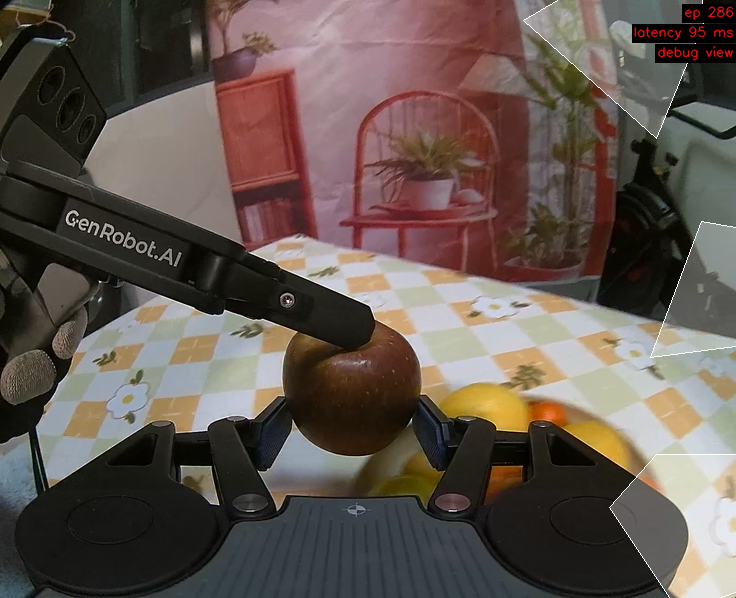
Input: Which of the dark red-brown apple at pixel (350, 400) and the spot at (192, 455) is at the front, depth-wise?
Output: The spot at (192, 455).
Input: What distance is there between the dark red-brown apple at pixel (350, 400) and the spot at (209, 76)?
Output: 127.7 centimetres.
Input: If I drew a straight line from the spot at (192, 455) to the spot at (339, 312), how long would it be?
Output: 6.1 centimetres.
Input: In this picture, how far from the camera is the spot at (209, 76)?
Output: 89.1 centimetres.
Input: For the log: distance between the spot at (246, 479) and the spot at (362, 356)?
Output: 6.2 centimetres.
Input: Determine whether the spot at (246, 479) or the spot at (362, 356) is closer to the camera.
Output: The spot at (246, 479).
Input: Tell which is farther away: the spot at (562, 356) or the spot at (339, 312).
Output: The spot at (562, 356).
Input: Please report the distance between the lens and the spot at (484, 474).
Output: 6.5 centimetres.
